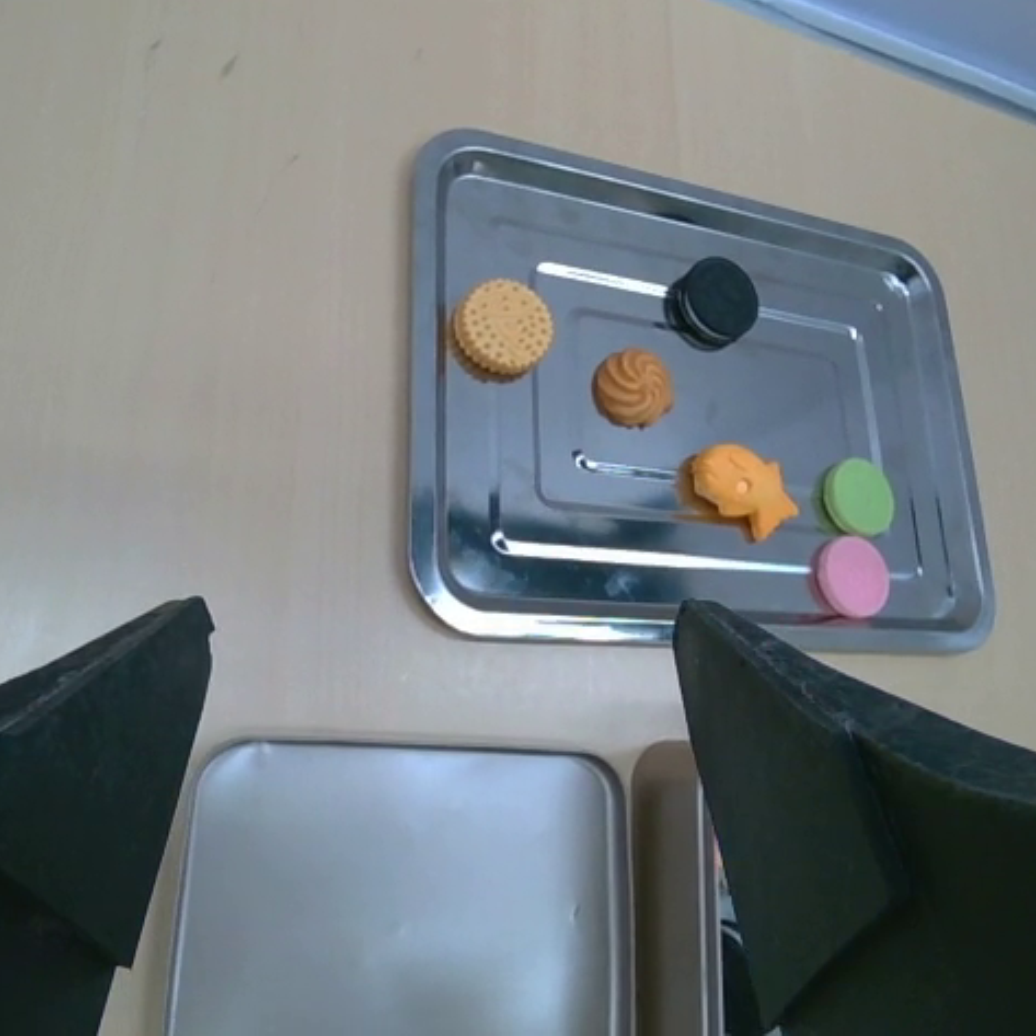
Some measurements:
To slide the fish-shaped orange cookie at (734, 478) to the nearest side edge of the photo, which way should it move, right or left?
Right

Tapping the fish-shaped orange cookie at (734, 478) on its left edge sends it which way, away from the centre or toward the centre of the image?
Away from the centre

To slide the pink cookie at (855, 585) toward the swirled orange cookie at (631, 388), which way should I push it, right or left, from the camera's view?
Left

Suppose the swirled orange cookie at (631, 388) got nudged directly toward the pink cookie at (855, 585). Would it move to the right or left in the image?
Right

